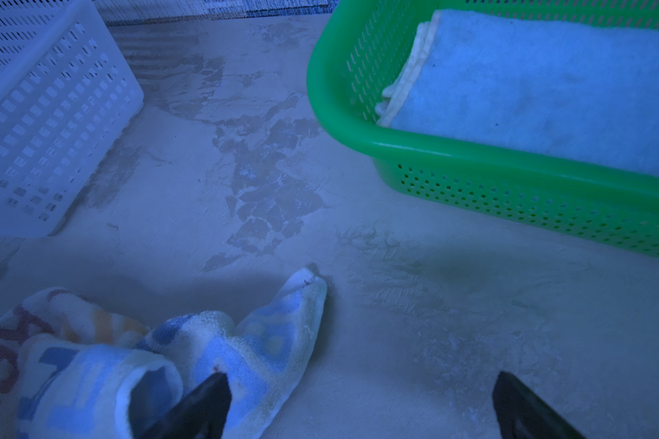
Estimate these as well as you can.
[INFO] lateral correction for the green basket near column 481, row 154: right
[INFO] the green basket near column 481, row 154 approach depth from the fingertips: 61 mm
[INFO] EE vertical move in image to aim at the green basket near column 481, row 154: up
